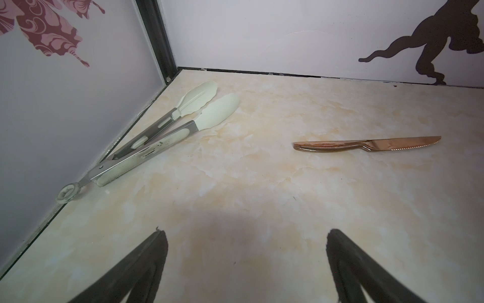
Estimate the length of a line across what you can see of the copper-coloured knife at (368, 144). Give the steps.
Real size ≈ 20.6 cm
Endpoints: (294, 148), (436, 142)
Size in pixels = √((436 − 294)² + (148 − 142)²) = 142 px
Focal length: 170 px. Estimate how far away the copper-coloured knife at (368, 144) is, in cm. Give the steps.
Distance from the camera = focal length × real size ÷ size in pixels = 170 × 20.6 ÷ 142 = 24.7 cm
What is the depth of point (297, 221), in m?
0.179
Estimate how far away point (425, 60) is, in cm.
36.4
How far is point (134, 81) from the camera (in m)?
0.359
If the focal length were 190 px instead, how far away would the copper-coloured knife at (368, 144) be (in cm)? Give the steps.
Distance from the camera = focal length × real size ÷ size in pixels = 190 × 20.6 ÷ 142 = 27.6 cm
